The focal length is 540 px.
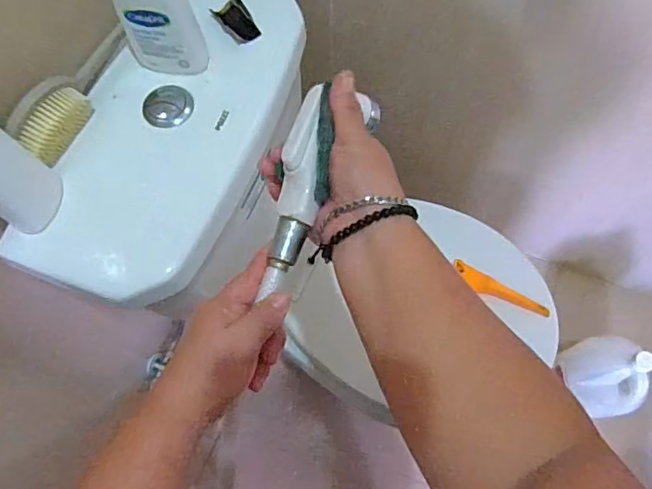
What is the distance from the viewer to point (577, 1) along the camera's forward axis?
0.763 m

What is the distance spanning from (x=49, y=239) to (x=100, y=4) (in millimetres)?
271

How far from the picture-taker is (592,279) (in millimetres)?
1333

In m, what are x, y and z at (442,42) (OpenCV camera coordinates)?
(0.189, -0.328, 0.891)

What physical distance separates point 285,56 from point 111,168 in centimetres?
23.6

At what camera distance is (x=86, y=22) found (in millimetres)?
607

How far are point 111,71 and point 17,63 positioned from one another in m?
0.098

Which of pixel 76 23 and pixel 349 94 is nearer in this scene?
pixel 349 94

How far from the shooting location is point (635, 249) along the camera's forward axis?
126.4 cm

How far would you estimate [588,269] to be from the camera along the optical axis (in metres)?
1.337

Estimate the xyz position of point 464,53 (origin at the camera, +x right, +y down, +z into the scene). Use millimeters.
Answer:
(227, -313, 897)

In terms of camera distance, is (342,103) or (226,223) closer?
(342,103)

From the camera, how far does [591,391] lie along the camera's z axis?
3.434ft

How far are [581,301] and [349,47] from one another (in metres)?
0.878

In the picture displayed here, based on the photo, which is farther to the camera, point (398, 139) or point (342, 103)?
point (398, 139)

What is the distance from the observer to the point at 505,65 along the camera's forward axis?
2.899ft

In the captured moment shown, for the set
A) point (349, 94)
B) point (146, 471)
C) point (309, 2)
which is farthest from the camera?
point (309, 2)

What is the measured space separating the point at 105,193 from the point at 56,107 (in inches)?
3.80

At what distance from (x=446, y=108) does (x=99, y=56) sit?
0.595 m

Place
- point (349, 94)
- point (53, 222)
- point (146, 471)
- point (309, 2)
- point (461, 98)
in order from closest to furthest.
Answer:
point (146, 471) < point (349, 94) < point (53, 222) < point (309, 2) < point (461, 98)

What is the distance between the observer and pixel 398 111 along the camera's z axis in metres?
1.006

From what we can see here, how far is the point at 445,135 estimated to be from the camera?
1.018 meters

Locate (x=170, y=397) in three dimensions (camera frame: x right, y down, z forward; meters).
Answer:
(-0.096, 0.095, 0.337)
